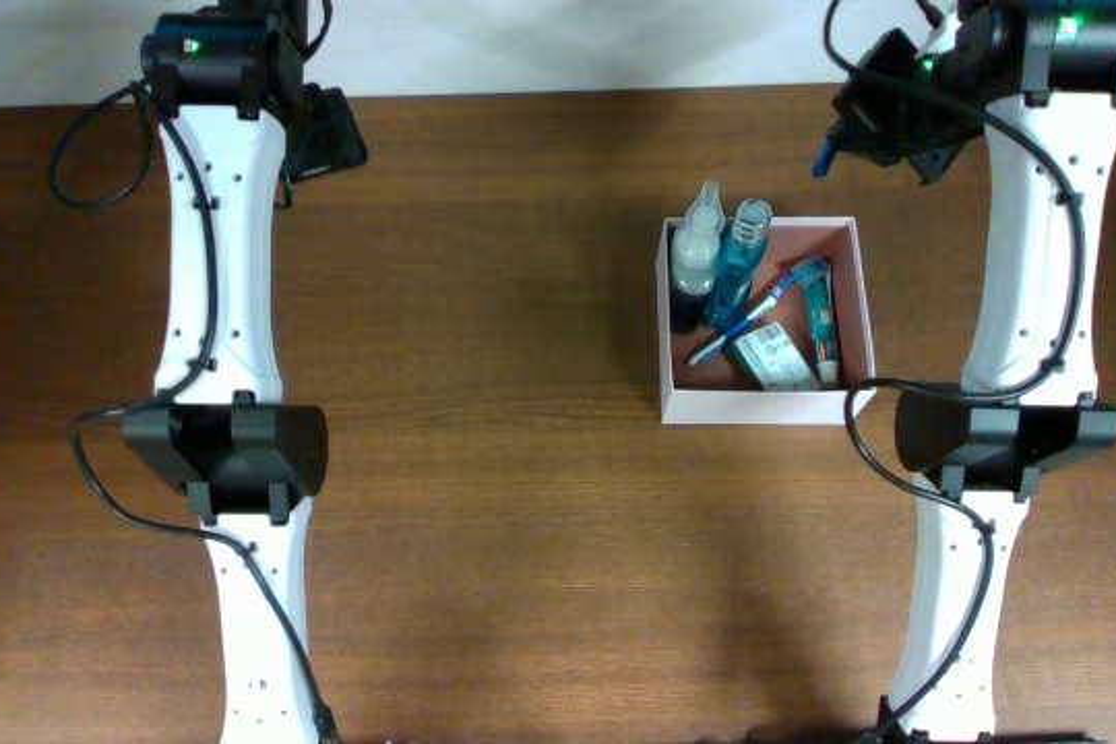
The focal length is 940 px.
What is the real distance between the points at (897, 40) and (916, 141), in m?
0.076
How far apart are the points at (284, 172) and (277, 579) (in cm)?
31.6
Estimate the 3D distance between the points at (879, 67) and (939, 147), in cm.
7.8
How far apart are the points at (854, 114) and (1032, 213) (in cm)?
19.4
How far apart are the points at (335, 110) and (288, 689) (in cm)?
45.5
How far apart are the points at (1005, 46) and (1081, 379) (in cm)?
19.7
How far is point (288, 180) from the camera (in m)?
0.754
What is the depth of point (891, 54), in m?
0.693
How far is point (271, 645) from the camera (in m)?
0.647
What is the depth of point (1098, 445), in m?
0.559
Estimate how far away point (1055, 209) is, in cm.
53.8
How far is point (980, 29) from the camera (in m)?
0.552
